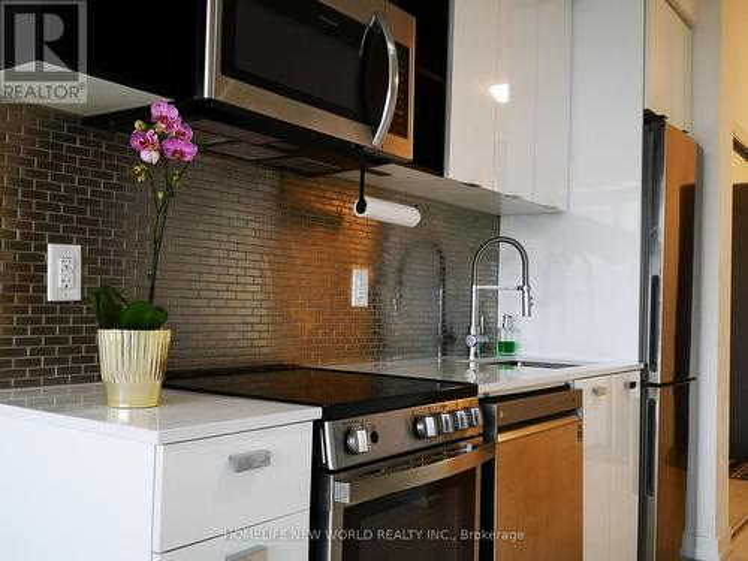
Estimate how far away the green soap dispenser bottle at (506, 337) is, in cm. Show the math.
Endpoints: (506, 313), (506, 356)
Real span ≈ 19.3 cm
Span in the image = 356 - 313 = 43 px
Focal length ≈ 710 px
Depth = focal length · real span / span in the image = 710 · 19.3 / 43 = 318.7 cm
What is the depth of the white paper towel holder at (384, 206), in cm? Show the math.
Endpoints: (359, 172), (421, 220)
Real span ≈ 24.8 cm
Span in the image = √((421 - 359)² + (220 - 172)²) = 78 px
Depth = focal length · real span / span in the image = 710 · 24.8 / 78 = 225.7 cm
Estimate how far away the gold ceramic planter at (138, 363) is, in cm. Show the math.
Endpoints: (134, 330), (134, 408)
Real span ≈ 14.2 cm
Span in the image = 408 - 330 = 78 px
Depth = focal length · real span / span in the image = 710 · 14.2 / 78 = 129.3 cm
